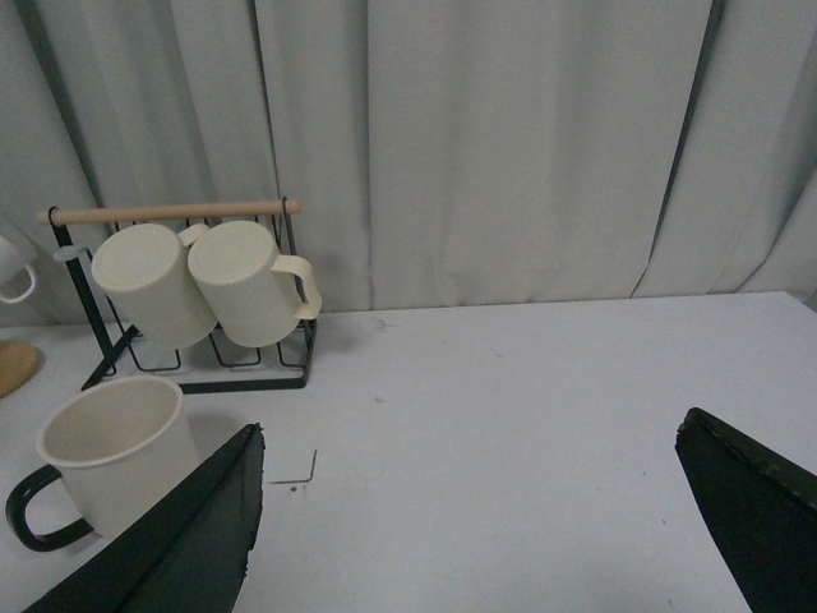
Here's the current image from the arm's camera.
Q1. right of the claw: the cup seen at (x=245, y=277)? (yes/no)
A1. no

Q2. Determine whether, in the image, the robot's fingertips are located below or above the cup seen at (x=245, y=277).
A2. below

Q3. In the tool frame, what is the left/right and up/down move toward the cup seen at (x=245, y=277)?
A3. left: 14.4 cm, down: 11.5 cm

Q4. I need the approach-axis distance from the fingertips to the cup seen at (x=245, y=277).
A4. 30.0 cm

